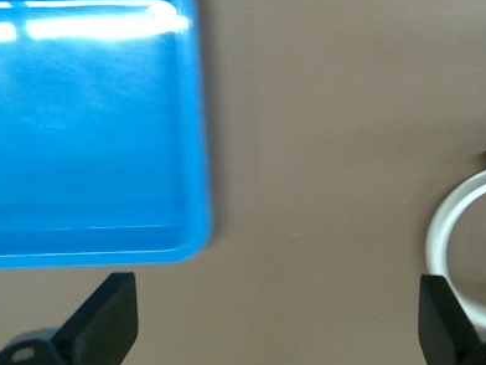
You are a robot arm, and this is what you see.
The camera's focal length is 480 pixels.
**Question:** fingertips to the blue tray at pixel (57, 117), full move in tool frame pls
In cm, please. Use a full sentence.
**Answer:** The end effector reaches the blue tray with its fingertips after moving 22.0 centimetres to the left, 4.0 centimetres up and 28.0 centimetres forward.

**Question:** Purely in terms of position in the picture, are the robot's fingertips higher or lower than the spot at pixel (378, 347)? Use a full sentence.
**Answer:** The robot's fingertips are higher in the picture.

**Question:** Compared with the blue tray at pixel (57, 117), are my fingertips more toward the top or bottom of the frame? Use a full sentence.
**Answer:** The fingertips are closer to the bottom edge than the blue tray at pixel (57, 117).

